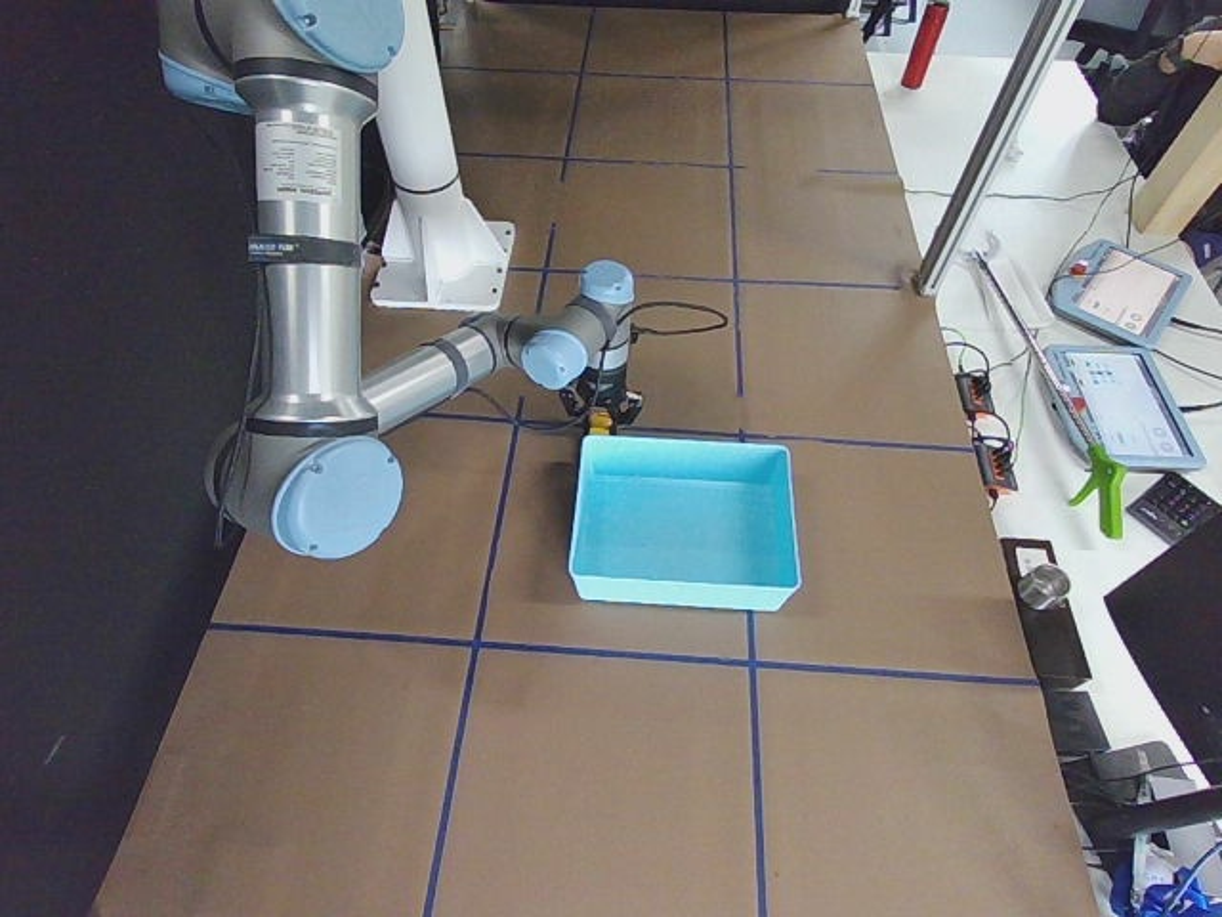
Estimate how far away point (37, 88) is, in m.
0.747
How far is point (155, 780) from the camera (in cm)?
92.0
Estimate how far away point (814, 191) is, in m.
1.639
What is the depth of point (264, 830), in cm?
88.6
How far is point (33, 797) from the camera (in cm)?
85.6
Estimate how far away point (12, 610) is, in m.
0.789
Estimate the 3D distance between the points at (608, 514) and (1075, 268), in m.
1.263
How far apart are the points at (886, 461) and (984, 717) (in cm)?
42.5
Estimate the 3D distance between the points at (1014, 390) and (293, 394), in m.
1.363
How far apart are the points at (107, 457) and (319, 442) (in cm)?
50.7
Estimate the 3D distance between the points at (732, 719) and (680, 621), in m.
0.152
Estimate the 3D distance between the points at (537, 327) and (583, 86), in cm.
126.7
